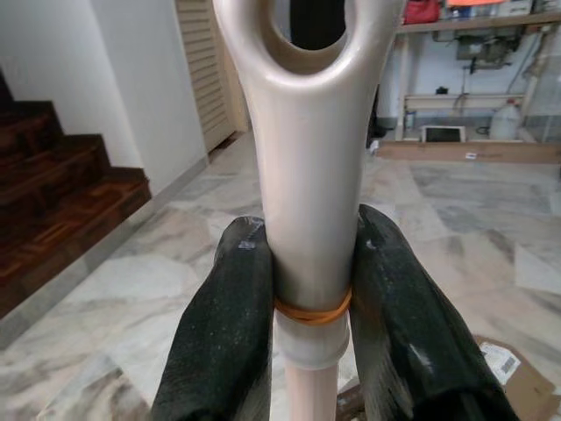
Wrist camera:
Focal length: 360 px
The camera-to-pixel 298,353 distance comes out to ten centimetres.
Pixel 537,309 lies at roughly one hundred five centimetres from the camera.
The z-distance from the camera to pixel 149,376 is ninety-eight centimetres.
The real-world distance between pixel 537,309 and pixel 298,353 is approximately one hundred twenty-four centimetres.
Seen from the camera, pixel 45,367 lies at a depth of one hundred four centimetres.
